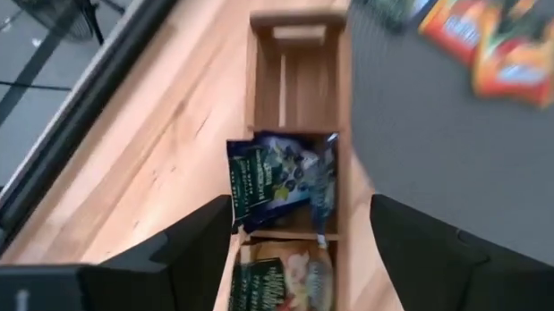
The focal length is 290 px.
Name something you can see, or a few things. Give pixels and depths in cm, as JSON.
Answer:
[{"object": "dark blue sachet", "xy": [279, 178], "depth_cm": 20.8}]

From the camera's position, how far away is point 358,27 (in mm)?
265

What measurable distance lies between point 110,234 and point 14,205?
0.298ft

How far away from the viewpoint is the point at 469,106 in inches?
9.72

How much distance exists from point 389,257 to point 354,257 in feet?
0.540

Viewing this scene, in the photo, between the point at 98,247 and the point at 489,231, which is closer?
the point at 489,231

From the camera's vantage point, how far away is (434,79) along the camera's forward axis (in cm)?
25.3

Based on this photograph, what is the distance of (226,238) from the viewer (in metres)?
0.097

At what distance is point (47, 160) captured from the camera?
10.50 inches

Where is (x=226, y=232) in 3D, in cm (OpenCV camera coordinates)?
(-1.7, 2.6, 9.7)

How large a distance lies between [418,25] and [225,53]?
0.178 meters

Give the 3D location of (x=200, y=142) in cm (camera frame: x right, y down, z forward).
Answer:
(-7.1, -1.2, 26.9)

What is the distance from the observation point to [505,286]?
5.1cm

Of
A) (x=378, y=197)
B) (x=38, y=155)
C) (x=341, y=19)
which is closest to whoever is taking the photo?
(x=378, y=197)

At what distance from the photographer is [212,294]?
8.4 cm

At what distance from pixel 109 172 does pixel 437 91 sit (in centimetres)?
30.9

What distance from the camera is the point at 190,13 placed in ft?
0.934

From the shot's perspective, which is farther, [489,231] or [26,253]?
[26,253]
